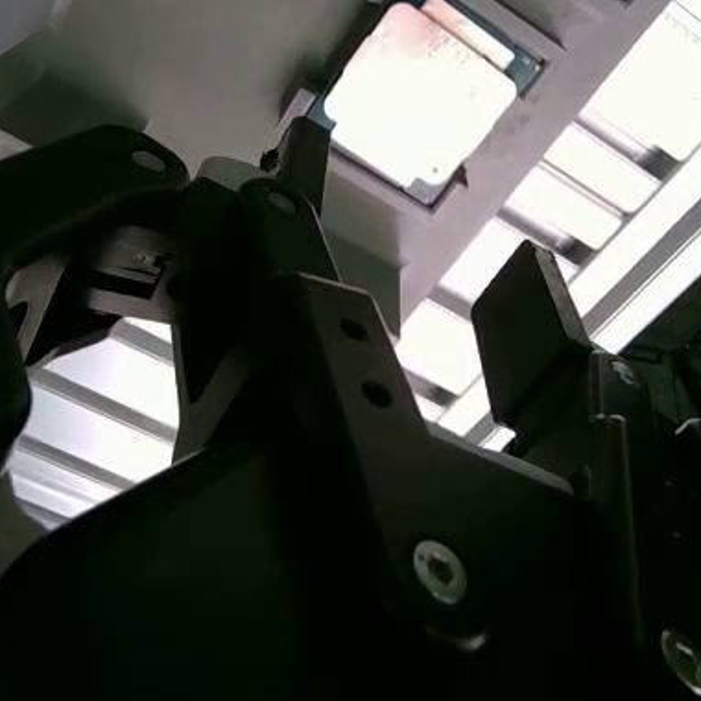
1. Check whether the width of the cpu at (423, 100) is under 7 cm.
Yes
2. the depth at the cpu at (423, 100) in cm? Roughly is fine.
20
